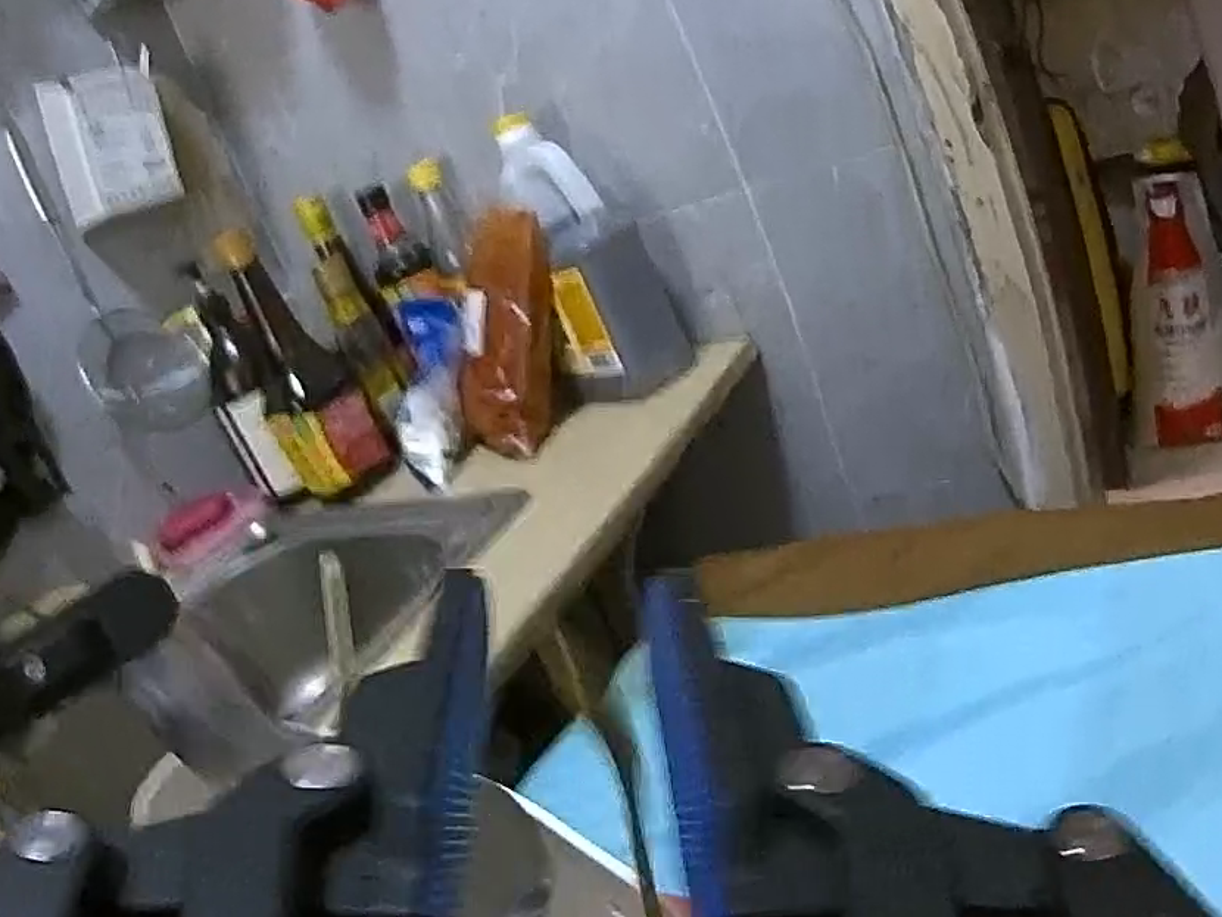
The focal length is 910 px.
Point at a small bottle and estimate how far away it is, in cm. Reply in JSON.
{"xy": [327, 430], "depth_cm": 79.5}
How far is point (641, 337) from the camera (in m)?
0.746
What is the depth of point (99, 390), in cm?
84.5
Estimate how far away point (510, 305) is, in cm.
73.7
